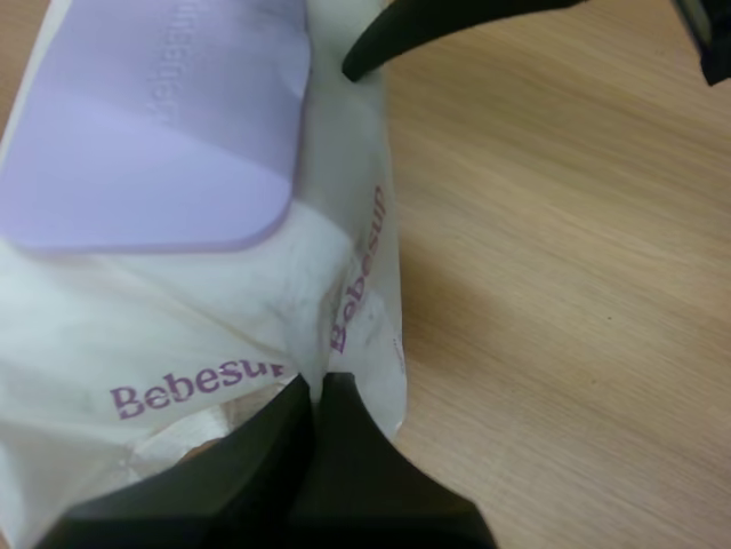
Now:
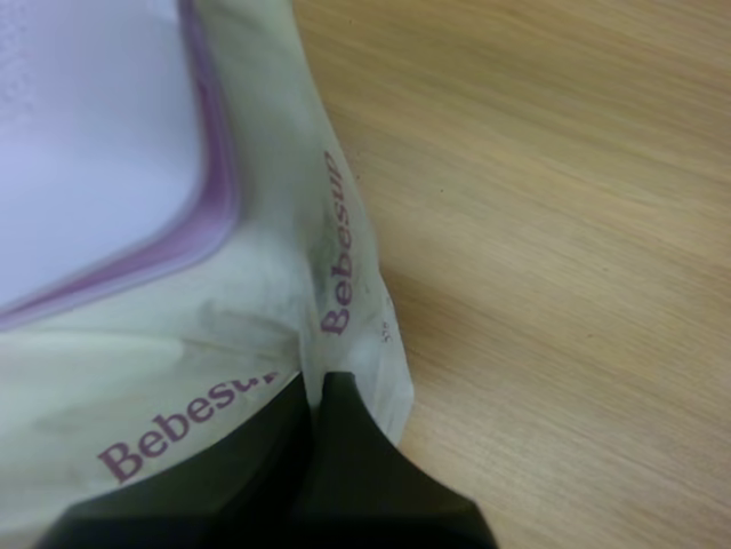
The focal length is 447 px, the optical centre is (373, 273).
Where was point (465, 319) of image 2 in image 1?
[476, 361]
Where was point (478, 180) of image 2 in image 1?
[491, 227]
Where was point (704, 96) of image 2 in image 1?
[704, 156]
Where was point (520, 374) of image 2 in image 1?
[527, 416]
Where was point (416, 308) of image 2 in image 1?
[430, 348]
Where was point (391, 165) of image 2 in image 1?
[410, 210]
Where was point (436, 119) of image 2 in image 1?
[454, 168]
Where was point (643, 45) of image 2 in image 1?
[648, 104]
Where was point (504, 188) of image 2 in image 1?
[516, 236]
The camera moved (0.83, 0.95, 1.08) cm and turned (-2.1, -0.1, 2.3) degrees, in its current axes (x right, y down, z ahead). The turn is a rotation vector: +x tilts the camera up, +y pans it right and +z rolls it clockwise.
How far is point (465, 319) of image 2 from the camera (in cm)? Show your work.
Match in image 1: (476, 361)
Lens distortion: small
Without the rotation = (476, 361) rotated by (2.1, 0.1, -2.3) degrees = (479, 340)
Parallax in y = 340 - 319 = 21 px
Pixels from centre = 340 - 273 = 67 px
Depth = (focal length * move down - pixels from centre * move ahead) / parallax = (447 * 0.95 - 67 * 1.08) / 21 = (424.65 - 72.36) / 21 = 352.29 / 21 = 16.8 cm
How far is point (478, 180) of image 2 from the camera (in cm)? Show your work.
Match in image 1: (491, 227)
Lens distortion: small
Without the rotation = (491, 227) rotated by (2.1, 0.1, -2.3) degrees = (490, 206)
Parallax in y = 206 - 180 = 26 px
Pixels from centre = 206 - 273 = -67 px
Depth = (focal length * move down - pixels from centre * move ahead) / parallax = (447 * 0.95 - (-67) * 1.08) / 26 = (424.65 - (-72.36)) / 26 = 497.01 / 26 = 19.1 cm
